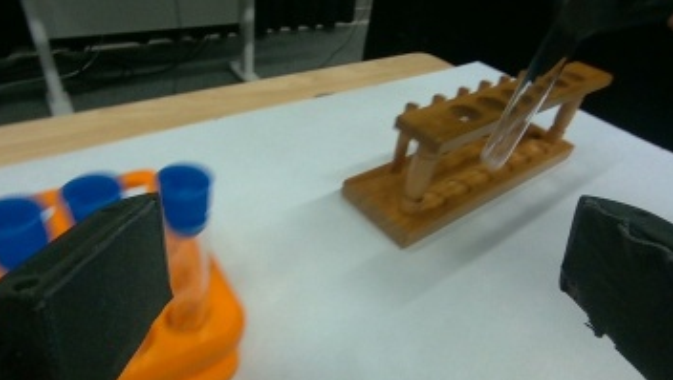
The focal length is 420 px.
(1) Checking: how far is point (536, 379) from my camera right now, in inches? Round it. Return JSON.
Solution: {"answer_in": 9}
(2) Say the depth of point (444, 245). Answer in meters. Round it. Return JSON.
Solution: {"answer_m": 0.29}
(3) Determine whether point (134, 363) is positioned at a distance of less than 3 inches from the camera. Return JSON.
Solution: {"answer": false}
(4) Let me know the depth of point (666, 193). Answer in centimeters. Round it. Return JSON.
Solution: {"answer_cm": 39}
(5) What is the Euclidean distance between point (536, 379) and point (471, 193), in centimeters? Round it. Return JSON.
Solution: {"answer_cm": 14}
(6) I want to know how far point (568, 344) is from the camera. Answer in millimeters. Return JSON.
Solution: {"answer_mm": 241}
